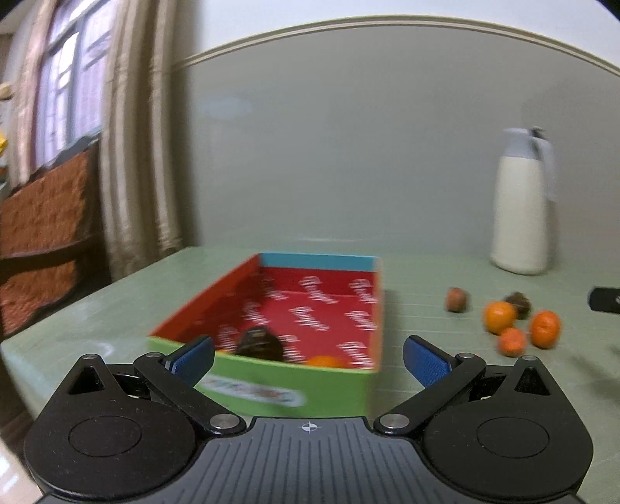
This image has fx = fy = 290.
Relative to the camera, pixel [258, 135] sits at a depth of 62.7 cm.
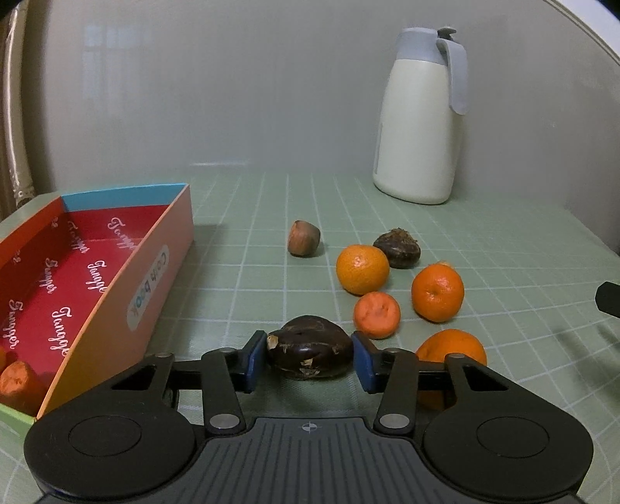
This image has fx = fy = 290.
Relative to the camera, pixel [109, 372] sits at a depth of 10.6 cm.
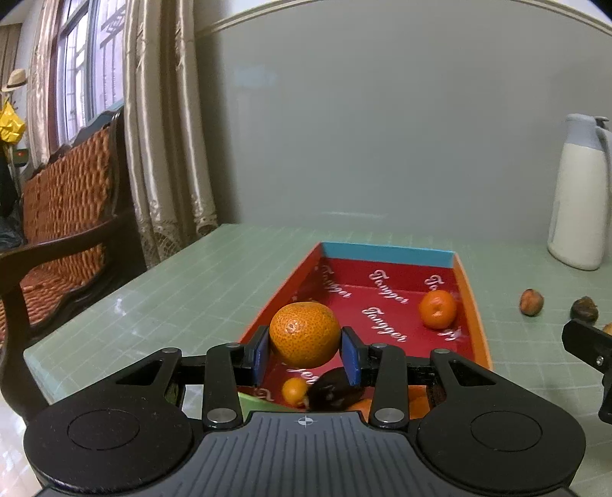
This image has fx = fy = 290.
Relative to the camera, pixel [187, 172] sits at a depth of 63.1 cm.
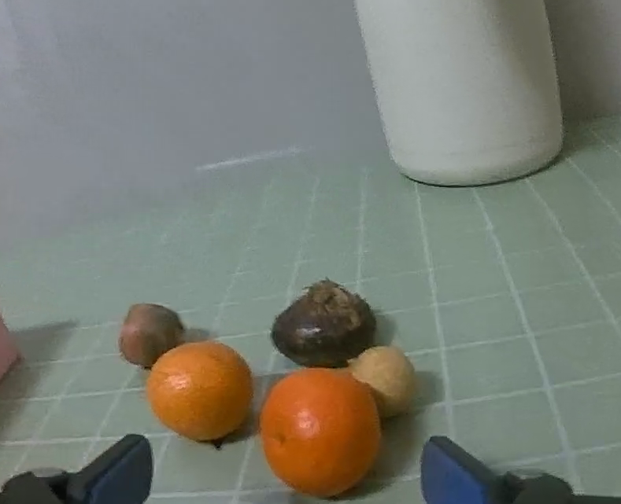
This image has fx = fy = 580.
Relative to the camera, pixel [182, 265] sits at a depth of 37.7 cm.
